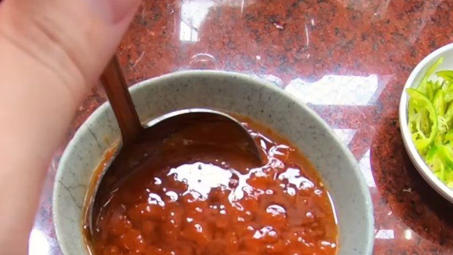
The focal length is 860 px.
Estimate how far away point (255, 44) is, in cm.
40.1
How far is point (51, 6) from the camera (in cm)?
23.6
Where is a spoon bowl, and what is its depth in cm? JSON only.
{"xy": [157, 137], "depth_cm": 33.3}
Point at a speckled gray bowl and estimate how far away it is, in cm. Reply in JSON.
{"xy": [265, 113], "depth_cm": 34.4}
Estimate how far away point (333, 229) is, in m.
0.331
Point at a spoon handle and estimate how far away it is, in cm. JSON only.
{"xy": [121, 101], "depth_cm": 31.0}
